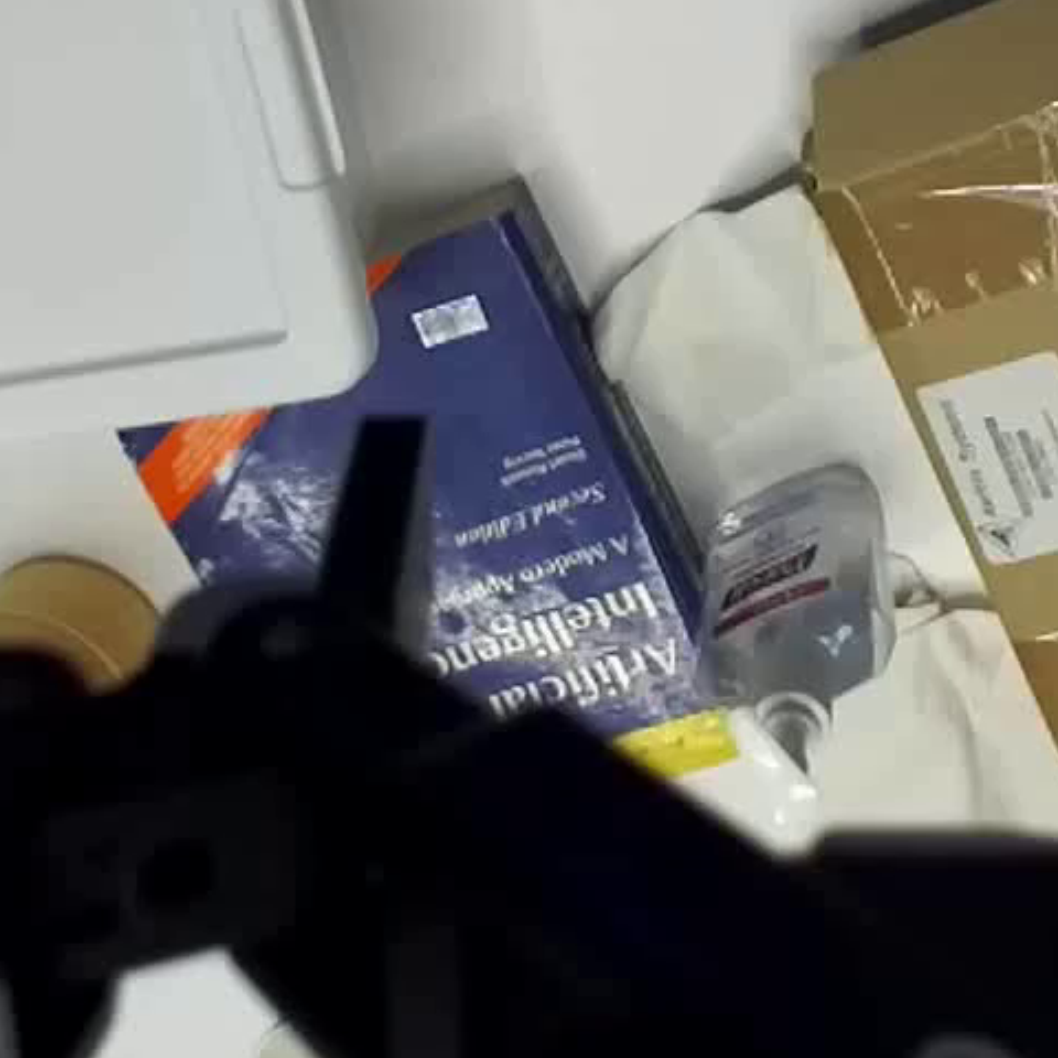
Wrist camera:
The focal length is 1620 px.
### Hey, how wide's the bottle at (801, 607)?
around 2.7 in

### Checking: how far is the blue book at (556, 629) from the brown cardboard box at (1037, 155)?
around 10.3 in

